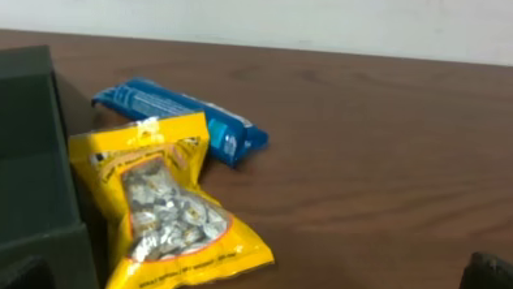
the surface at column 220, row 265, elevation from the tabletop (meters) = 0.019
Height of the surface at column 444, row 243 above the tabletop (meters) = 0.000
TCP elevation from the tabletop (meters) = 0.163
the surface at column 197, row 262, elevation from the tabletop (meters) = 0.024
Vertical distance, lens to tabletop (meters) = 0.246
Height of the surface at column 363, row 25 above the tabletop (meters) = 0.044
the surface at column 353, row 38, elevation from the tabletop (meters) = 0.024
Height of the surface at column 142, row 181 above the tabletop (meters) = 0.041
